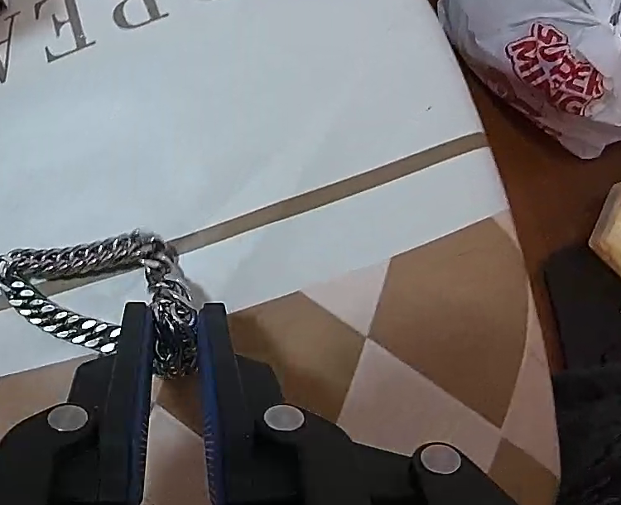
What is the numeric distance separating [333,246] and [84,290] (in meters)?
0.072

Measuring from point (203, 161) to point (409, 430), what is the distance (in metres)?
0.097

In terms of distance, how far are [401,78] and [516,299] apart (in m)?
0.074

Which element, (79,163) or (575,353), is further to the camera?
(575,353)

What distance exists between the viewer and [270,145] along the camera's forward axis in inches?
5.70

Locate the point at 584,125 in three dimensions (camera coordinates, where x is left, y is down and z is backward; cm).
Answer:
(-33.5, -13.2, -53.2)

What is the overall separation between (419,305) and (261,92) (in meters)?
0.077

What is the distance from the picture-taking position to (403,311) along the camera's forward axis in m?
0.141

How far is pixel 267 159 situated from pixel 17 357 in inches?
3.74

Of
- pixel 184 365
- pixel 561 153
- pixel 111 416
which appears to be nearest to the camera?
pixel 111 416

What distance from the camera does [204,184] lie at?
5.59 inches

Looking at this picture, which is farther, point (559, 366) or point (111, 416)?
point (559, 366)

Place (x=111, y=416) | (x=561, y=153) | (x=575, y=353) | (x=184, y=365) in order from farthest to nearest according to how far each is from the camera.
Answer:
(x=561, y=153), (x=575, y=353), (x=184, y=365), (x=111, y=416)

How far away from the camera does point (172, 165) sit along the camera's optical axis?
0.467 ft

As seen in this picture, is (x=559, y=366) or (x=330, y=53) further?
(x=559, y=366)

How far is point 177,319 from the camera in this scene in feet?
0.427

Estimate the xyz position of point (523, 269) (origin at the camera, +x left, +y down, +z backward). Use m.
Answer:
(-0.065, 0.007, -0.146)

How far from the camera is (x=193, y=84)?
0.479 ft

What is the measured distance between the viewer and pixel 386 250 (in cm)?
14.3

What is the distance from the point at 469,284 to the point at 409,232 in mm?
24

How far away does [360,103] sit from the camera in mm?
148

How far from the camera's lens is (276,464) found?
0.075 m

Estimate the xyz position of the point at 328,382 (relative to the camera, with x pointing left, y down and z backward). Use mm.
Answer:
(-6, 35, -137)
